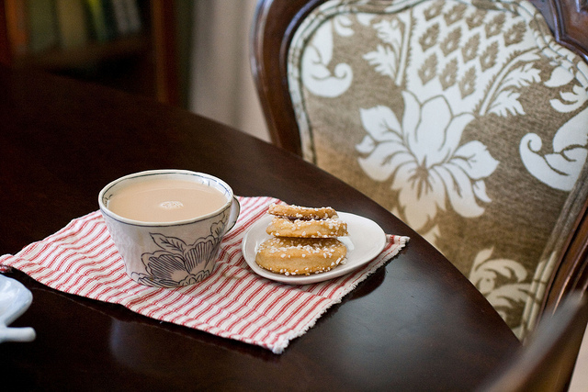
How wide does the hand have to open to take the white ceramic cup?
9.6 centimetres

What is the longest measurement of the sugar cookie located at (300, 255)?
7.3 centimetres

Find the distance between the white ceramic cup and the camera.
66.9 centimetres

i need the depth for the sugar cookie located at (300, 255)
69.8 centimetres

